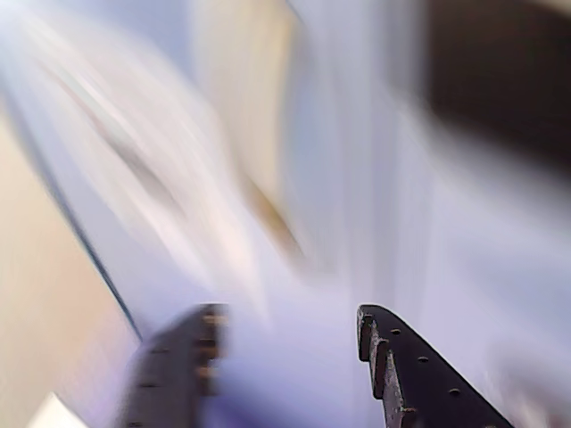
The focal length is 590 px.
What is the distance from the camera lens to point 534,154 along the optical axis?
0.250 m
